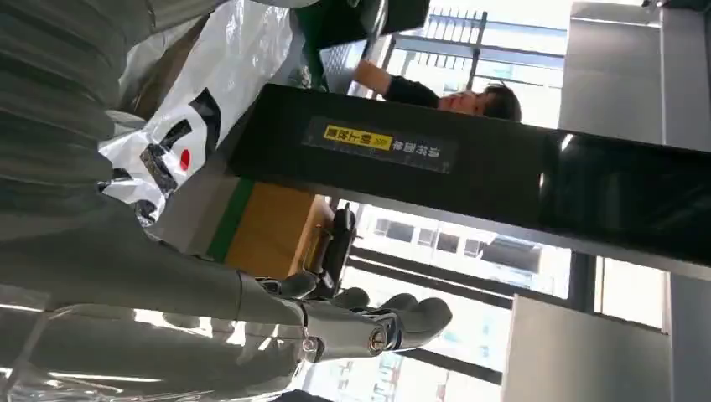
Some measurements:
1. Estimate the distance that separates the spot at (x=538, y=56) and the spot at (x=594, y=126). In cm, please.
114 cm.
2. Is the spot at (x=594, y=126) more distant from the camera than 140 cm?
Yes.
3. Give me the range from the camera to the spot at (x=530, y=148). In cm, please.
46 cm.
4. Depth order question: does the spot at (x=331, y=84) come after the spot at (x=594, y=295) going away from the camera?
No.
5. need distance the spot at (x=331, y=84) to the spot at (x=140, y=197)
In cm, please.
68 cm.
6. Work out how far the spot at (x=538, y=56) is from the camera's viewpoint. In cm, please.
387 cm.
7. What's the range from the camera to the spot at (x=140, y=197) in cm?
29 cm.
